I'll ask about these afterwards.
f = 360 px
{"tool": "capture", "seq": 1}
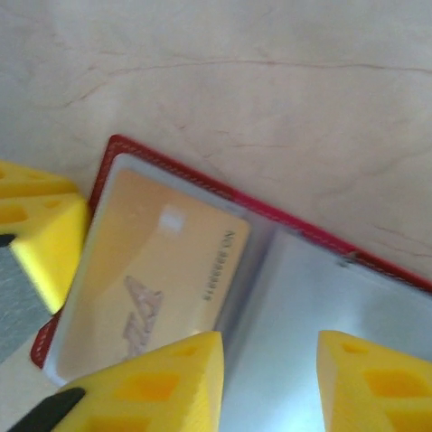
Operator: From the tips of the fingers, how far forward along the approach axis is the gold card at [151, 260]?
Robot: ~3.8 cm
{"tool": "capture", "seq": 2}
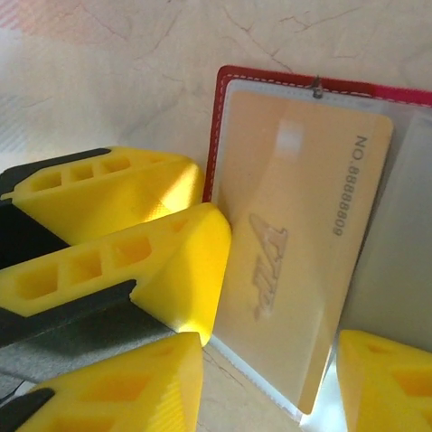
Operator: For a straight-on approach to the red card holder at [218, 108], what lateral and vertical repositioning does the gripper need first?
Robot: 1.8 cm to the left, 5.1 cm up
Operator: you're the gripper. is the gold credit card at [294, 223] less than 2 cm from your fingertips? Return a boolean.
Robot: false
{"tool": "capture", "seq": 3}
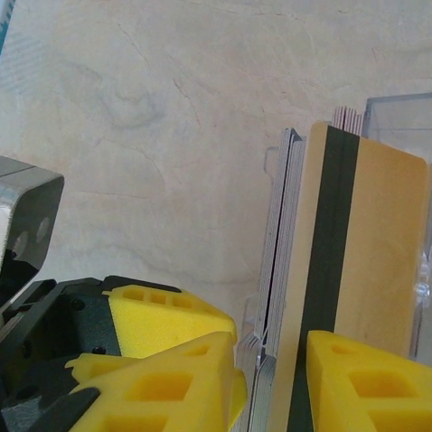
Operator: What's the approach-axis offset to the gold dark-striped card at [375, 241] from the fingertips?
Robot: ~2.2 cm
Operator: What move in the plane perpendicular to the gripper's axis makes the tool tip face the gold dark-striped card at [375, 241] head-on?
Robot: 3.1 cm to the right, 2.0 cm up
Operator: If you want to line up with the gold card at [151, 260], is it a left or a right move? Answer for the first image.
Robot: left
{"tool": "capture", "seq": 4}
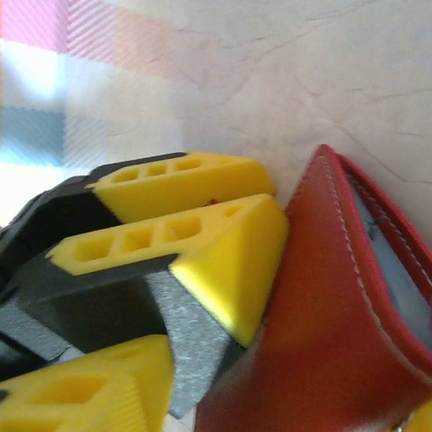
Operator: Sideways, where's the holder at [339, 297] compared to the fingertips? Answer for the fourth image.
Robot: 1.3 cm to the right
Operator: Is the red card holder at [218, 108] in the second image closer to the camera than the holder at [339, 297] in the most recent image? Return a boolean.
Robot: false
